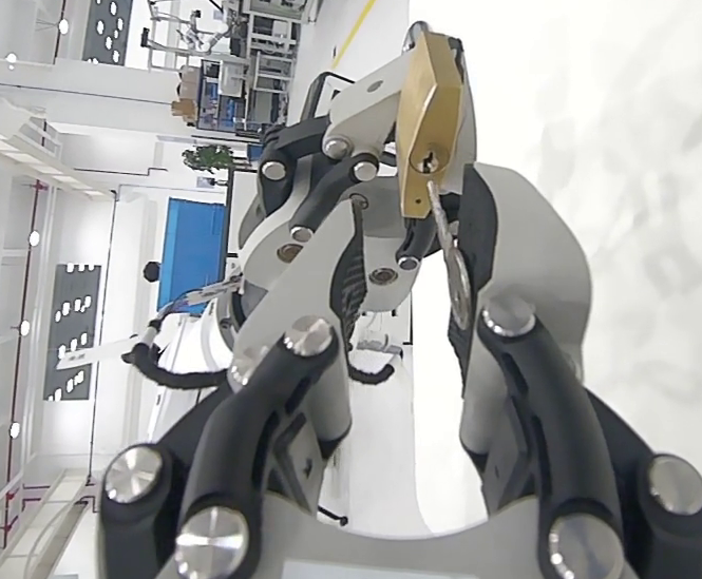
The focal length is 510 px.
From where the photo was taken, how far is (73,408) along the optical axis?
22.449 ft

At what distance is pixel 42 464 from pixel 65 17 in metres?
5.552

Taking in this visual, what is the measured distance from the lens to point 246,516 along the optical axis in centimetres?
8.1

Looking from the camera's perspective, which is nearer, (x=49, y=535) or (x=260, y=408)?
(x=260, y=408)

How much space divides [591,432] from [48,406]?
25.606ft

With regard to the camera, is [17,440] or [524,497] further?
[17,440]

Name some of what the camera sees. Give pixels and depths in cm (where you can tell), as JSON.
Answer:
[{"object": "padlock", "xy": [429, 109], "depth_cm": 14.7}, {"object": "small silver key", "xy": [451, 265]}]

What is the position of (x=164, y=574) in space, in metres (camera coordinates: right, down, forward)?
(-0.025, 0.040, 0.078)

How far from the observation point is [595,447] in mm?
83

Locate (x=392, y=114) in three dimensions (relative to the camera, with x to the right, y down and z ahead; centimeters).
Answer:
(1.8, -6.7, 18.7)

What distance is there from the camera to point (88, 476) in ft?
22.924

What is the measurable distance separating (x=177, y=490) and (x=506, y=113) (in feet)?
1.251

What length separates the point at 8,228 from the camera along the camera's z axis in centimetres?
624.6

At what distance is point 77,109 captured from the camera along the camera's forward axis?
5316mm

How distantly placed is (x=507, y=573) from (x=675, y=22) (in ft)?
0.904

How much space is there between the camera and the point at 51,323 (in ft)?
21.626

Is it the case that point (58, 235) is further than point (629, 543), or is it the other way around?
point (58, 235)

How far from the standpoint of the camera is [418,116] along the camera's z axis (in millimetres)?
151
